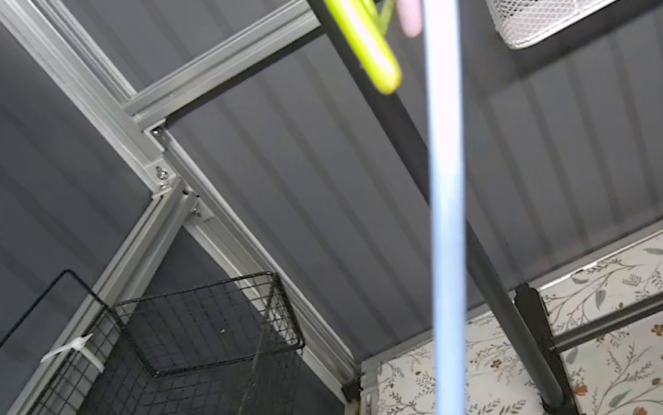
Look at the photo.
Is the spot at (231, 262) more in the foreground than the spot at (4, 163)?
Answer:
no
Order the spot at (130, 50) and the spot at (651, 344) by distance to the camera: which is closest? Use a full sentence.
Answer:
Of the spot at (130, 50) and the spot at (651, 344), nearest the camera position is the spot at (651, 344).
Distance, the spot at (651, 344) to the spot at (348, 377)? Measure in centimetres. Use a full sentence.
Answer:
The 3D distance between the spot at (651, 344) and the spot at (348, 377) comes to 47.0 centimetres.
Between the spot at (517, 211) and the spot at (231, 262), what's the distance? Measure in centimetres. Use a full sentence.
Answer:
The distance from the spot at (517, 211) to the spot at (231, 262) is 39.8 centimetres.
